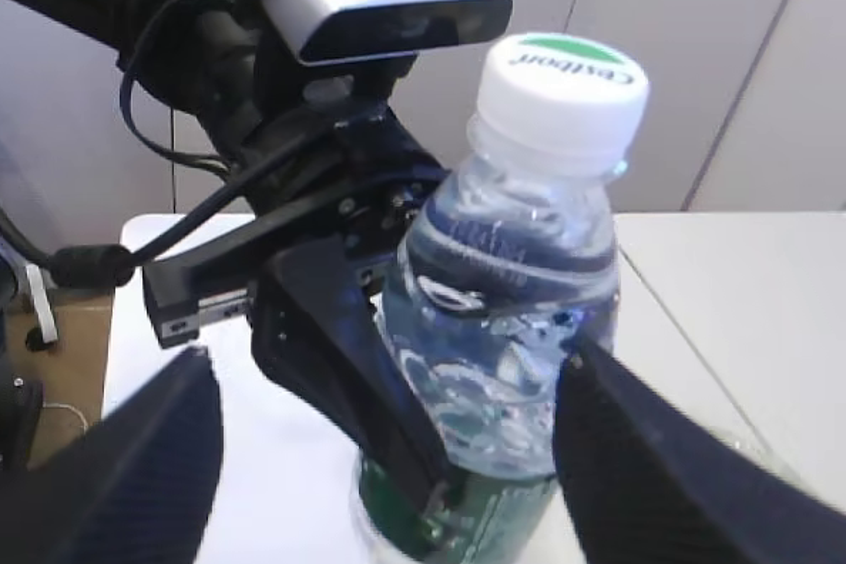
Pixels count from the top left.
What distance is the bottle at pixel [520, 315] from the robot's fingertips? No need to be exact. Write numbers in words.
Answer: eight centimetres
